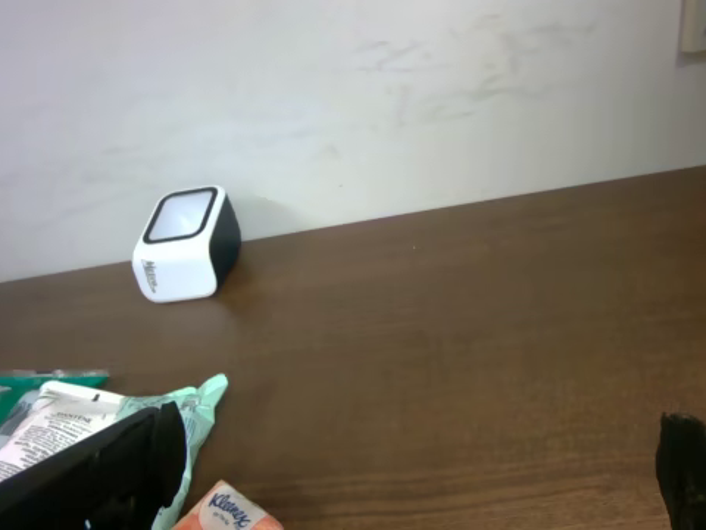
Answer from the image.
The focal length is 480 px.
Does the packet near column 231, row 508 lie within pixel columns 0 to width / 2?
=> Yes.
Moving the packet near column 231, row 508 the greatest distance sideways to touch a side border, which border, left or right, would it touch?
=> Right.
